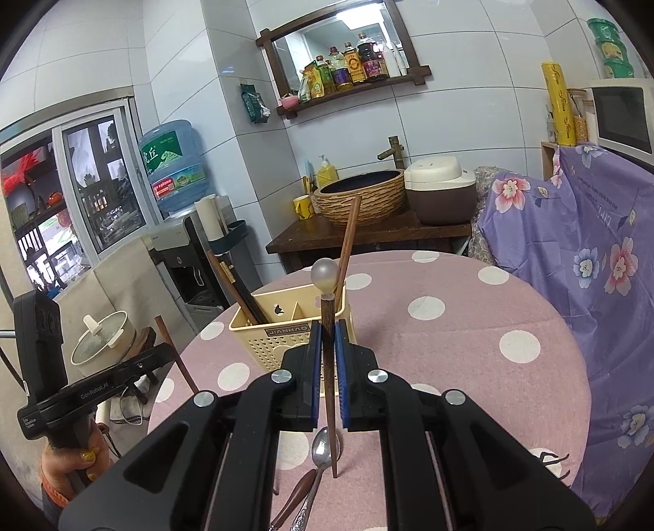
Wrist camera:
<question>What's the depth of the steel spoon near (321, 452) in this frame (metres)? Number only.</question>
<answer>0.237</answer>
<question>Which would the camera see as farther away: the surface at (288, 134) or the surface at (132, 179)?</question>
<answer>surface at (288, 134)</answer>
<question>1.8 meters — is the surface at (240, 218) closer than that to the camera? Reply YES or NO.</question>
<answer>YES</answer>
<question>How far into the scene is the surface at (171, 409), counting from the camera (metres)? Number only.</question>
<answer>0.350</answer>
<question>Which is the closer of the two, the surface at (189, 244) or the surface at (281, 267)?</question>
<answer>surface at (189, 244)</answer>
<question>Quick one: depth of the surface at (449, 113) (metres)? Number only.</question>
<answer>0.890</answer>
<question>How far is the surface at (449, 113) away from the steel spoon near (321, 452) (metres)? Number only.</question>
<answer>1.246</answer>
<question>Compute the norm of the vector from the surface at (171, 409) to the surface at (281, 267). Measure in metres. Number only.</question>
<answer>0.849</answer>
